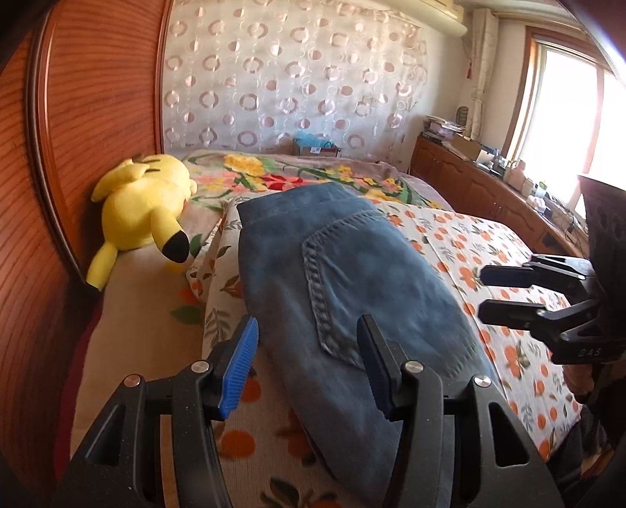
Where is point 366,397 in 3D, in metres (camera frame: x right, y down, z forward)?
(0.030, 0.068, 0.105)

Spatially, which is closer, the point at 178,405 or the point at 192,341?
the point at 178,405

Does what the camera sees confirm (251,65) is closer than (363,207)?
No

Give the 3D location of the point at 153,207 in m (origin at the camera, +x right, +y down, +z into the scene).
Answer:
(-0.325, -0.117, 0.429)

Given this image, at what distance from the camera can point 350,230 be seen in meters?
0.171

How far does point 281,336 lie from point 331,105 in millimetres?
1985

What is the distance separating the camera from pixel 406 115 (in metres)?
1.703

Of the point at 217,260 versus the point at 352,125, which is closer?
the point at 217,260

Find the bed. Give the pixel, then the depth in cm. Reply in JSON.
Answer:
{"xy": [489, 250], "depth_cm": 34.5}

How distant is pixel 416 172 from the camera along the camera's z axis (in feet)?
6.445

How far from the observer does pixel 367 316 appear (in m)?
0.107

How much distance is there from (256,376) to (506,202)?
169.3 centimetres

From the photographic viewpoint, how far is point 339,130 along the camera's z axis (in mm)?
1773

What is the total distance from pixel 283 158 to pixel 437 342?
48.64 inches

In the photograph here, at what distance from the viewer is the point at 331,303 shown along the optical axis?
13.8cm

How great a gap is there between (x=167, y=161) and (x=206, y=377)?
2.398ft

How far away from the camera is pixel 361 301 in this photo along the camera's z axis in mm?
140

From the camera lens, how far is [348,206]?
192 millimetres
